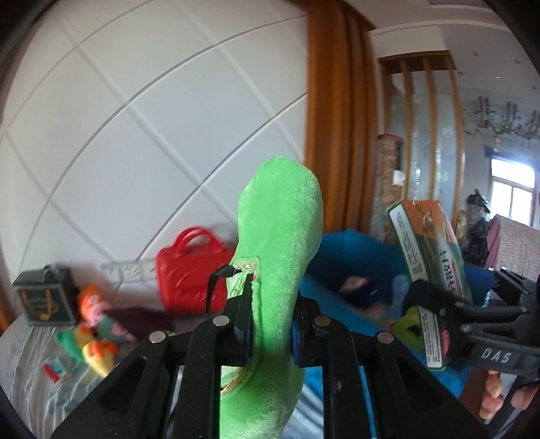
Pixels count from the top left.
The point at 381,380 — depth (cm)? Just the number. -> 4.8
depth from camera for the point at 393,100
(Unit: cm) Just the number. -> 124.3
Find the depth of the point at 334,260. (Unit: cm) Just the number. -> 74.1
